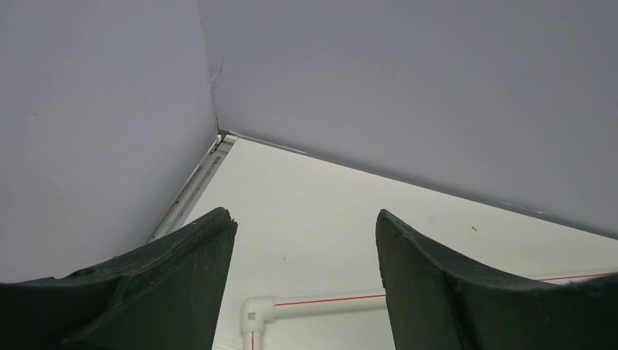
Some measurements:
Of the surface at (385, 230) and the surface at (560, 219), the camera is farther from the surface at (560, 219).
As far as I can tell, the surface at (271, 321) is 19 in from the camera.
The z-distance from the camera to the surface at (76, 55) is 13 in.
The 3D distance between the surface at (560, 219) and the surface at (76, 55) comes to 34 in.
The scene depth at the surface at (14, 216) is 13 in.
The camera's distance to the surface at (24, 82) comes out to 12 in.
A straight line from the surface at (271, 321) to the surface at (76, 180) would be 13 in long.
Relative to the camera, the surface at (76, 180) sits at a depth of 15 in.
